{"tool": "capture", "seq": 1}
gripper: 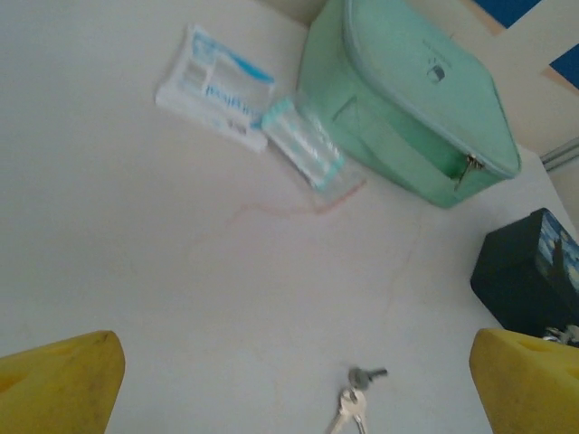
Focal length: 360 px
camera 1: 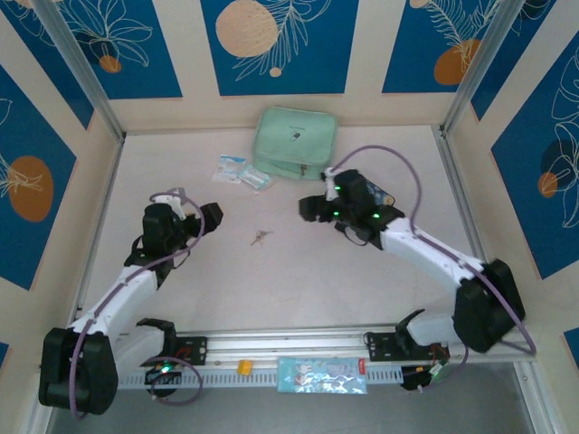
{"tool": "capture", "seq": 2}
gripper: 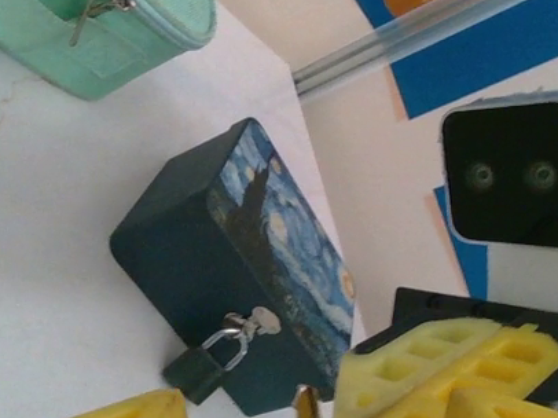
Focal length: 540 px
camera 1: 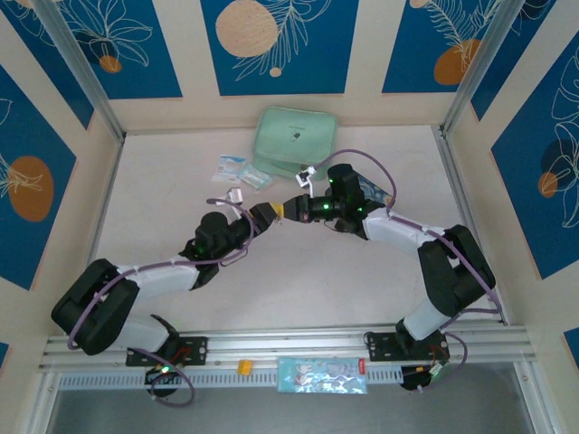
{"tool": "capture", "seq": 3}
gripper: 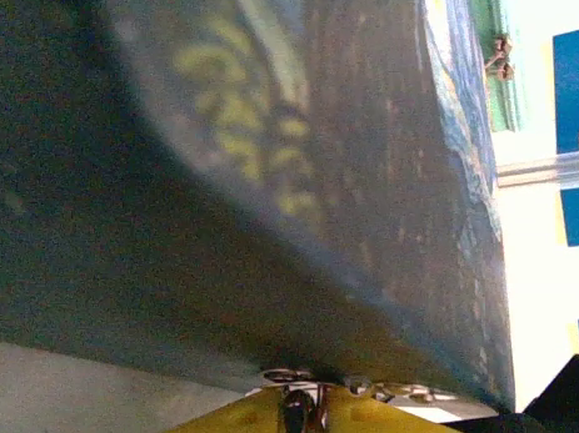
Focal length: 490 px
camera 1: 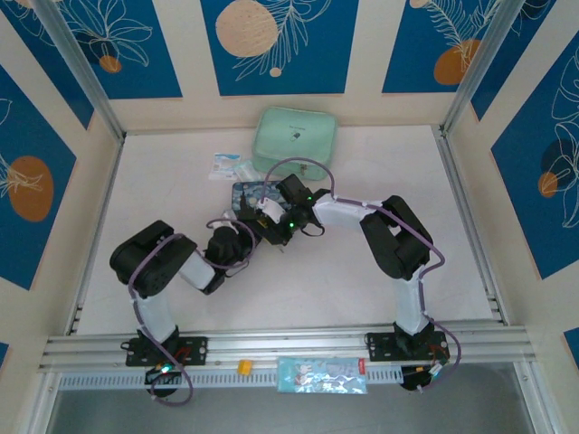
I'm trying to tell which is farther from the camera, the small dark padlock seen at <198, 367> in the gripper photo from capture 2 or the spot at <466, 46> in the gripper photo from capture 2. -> The spot at <466, 46> in the gripper photo from capture 2
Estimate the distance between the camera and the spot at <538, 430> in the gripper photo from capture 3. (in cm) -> ~10.5 cm
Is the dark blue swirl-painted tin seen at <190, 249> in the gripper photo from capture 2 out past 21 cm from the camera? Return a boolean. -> True
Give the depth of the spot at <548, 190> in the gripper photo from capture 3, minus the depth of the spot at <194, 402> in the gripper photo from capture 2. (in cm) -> 44.3 cm
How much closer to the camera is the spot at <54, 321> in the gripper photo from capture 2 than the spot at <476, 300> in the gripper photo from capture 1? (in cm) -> 12.4 cm
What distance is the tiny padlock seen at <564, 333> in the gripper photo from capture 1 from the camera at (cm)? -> ~35.8 cm
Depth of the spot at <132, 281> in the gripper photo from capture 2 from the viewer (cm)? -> ~33.1 cm
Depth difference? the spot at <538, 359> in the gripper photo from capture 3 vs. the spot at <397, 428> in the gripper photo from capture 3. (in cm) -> ~60.0 cm
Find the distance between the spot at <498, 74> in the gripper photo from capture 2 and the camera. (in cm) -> ~73.1 cm
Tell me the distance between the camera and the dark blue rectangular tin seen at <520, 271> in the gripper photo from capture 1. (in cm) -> ~35.7 cm
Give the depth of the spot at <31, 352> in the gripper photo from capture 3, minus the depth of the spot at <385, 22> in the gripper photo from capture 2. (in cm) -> -69.2 cm
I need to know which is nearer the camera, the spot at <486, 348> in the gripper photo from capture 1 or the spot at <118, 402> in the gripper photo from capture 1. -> The spot at <486, 348> in the gripper photo from capture 1
